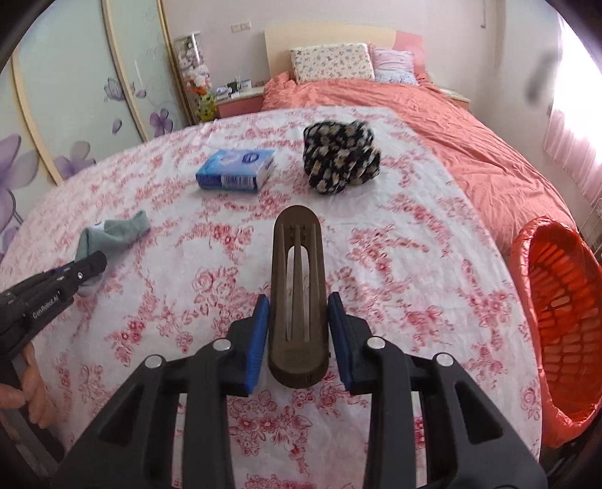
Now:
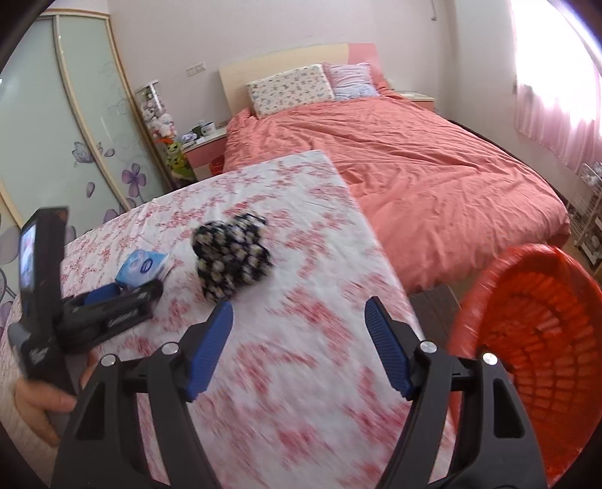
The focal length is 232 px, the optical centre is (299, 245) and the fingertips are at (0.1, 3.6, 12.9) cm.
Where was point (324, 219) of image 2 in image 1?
[408, 154]
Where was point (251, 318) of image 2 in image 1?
[362, 209]
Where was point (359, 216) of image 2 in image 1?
[436, 159]
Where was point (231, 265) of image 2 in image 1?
[357, 155]
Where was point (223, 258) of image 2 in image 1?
[348, 149]
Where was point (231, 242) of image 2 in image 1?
[359, 136]
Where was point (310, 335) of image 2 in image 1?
[419, 228]
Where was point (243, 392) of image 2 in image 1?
[366, 272]
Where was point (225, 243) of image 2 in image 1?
[354, 136]
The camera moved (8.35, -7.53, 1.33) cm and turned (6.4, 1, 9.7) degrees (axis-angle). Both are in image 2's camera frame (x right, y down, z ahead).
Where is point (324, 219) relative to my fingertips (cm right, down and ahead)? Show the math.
Match in image 1: (408, 154)
Lens distortion: too large to triangulate
Estimated depth ≈ 24.2 cm
Right of the camera = (x - centre x) × depth / focal length = (324 - 299) × 24.2 / 232 = 2.6 cm
Down from the camera = (y - centre y) × depth / focal length = (219 - 245) × 24.2 / 232 = -2.7 cm
From the fingertips = (right, down, depth) - fingertips = (2.6, -2.7, 24.2) - (0.1, 3.6, 12.9) = (2.5, -6.3, 11.3) cm
If I closed now, would that point be between the fingertips? no
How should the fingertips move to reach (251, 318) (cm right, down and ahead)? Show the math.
Match in image 1: (362, 209)
Lens distortion: small
Corrected for the turn = (362, 209) rotated by (-6.4, -1, -9.7) degrees = (352, 226)
Parallax in x = 352 - 251 = 101 px
Pixels from centre = 352 - 299 = 53 px
Depth = (focal length × move right - pixels from centre × move ahead) / parallax = (232 × 8.35 - 53 × 1.33) / 101 = (1937.2 - 70.49) / 101 = 1866.71 / 101 = 18.5 cm
Right of the camera ≈ -4.1 cm
Down from the camera ≈ 6.1 cm
From the fingertips = (right, down, depth) - fingertips = (-4.1, 6.1, 18.5) - (0.1, 3.6, 12.9) = (-4.2, 2.5, 5.6) cm
If I closed now, would that point be between the fingertips? no
